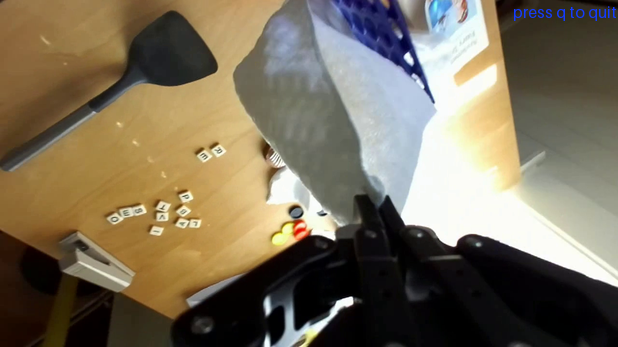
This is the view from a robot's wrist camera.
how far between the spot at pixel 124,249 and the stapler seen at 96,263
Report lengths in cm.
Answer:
5.6 cm.
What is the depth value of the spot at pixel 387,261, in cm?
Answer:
10.3 cm.
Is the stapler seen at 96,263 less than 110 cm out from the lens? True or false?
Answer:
True.
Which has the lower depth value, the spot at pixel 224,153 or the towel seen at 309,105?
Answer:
The towel seen at 309,105.
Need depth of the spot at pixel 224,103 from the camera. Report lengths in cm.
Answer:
57.6 cm.
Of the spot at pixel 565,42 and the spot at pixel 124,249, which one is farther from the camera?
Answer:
The spot at pixel 565,42.
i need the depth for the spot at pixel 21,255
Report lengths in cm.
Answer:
140.9 cm.
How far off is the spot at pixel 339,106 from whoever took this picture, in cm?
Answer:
16.8 cm.
